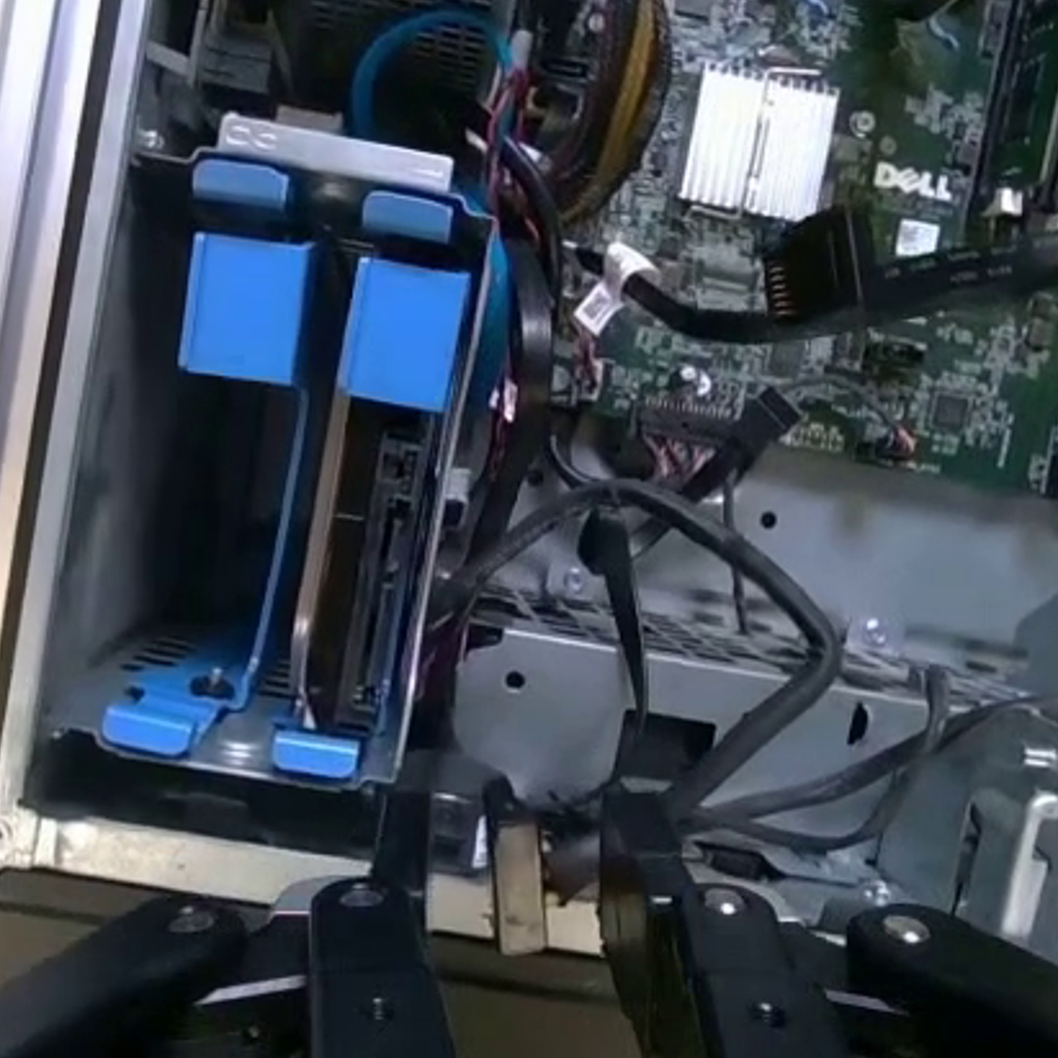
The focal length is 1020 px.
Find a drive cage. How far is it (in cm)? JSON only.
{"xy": [287, 140], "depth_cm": 18.8}
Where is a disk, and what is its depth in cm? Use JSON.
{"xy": [353, 559], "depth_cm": 19.9}
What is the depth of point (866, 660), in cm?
32.3
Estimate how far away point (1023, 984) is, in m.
0.100
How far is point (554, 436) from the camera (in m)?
0.332
